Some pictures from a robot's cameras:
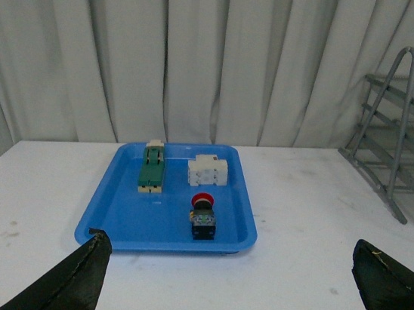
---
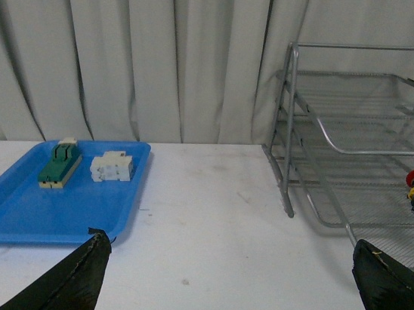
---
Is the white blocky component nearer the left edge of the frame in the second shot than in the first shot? Yes
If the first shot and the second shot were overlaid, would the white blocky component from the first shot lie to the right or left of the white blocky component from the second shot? Right
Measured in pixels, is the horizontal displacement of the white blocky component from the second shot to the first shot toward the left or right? Right
